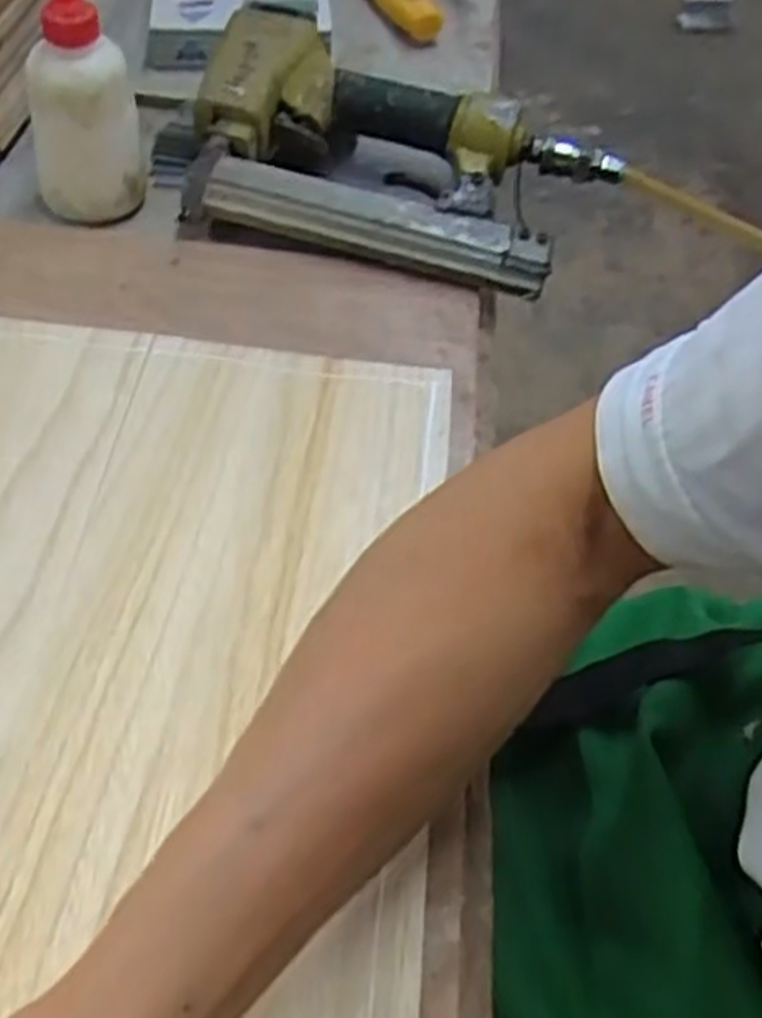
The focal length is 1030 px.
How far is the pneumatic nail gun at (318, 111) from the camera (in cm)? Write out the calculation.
Edge pixels: (229, 20), (623, 177)
True size ≈ 25.0 cm
Size in pixels = sqrt((623 - 229)^2 + (177 - 20)^2) = 424 px
Depth = focal length * true size / size in pixels = 1030 * 25.0 / 424 = 60.7 cm
